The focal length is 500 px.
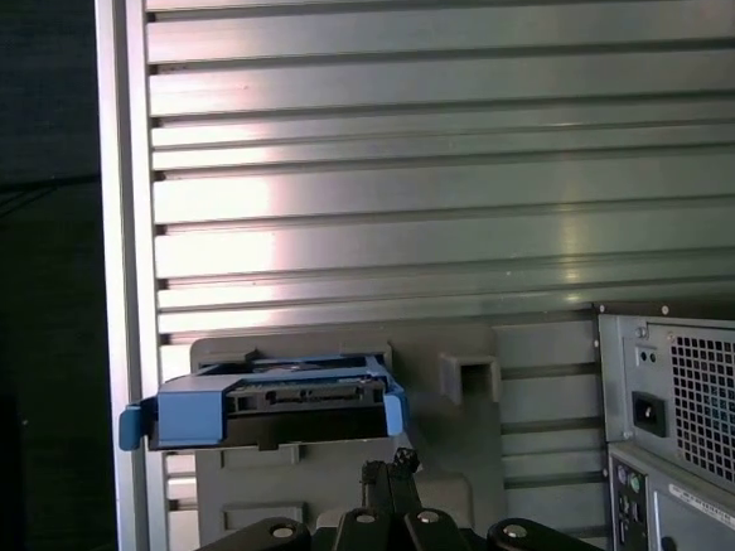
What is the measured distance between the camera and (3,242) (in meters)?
1.13

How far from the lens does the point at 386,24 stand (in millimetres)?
371

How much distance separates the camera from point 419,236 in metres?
0.37

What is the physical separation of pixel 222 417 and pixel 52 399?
1.15m

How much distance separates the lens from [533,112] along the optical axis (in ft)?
1.23

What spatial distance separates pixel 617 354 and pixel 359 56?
28.5 centimetres

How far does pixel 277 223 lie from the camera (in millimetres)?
362

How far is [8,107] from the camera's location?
1.16 m

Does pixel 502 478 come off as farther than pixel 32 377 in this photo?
No

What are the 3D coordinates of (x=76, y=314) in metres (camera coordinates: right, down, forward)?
(-0.672, 0.090, 1.126)

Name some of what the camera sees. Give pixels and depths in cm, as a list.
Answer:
- blue rails (270, 409): 20.3 cm

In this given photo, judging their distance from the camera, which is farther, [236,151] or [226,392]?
[236,151]

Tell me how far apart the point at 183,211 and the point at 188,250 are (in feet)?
0.09

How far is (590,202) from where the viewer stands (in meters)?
0.37

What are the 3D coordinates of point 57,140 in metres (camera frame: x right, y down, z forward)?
(-0.732, -0.318, 1.157)

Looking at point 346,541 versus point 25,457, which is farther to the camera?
point 25,457

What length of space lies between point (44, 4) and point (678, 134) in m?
1.39

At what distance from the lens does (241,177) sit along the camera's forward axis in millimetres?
363
